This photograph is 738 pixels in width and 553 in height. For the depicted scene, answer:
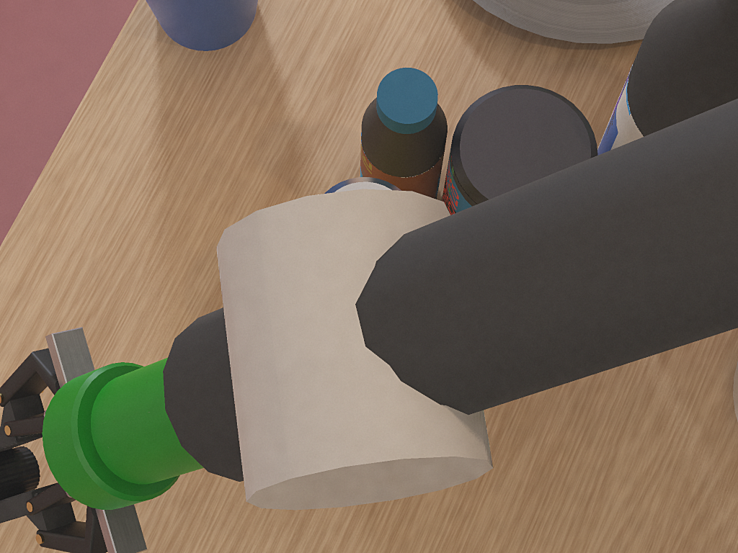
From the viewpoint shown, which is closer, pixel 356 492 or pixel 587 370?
pixel 587 370

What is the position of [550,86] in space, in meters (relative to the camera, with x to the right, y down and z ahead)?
(0.106, -0.111, 0.905)

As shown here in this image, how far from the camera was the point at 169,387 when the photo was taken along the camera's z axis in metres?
0.58

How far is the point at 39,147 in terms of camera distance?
1.78m

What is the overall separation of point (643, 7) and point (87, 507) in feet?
1.48

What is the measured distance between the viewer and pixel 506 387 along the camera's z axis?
1.664 feet

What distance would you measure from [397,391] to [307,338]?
0.116 ft

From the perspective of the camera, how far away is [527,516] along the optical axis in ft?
2.73

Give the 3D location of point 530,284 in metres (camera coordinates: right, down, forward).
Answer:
(0.050, 0.003, 0.482)

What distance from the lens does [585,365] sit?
495 millimetres

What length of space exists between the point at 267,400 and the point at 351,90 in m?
0.41

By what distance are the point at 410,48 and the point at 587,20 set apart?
10.4 centimetres

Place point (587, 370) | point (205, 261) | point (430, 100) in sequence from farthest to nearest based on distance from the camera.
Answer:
point (205, 261)
point (430, 100)
point (587, 370)

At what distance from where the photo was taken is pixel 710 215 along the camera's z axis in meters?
0.45

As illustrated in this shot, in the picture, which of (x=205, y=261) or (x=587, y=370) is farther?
(x=205, y=261)

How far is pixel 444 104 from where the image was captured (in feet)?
2.96

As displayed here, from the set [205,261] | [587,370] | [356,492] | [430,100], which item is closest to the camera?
[587,370]

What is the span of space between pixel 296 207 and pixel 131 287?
1.160 ft

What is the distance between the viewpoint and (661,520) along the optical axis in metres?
0.83

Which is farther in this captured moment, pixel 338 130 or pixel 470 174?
pixel 338 130

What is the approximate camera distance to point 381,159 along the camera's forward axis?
789 mm

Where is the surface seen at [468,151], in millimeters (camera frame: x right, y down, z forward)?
(50, -63, 774)

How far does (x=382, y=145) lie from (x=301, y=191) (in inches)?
4.49
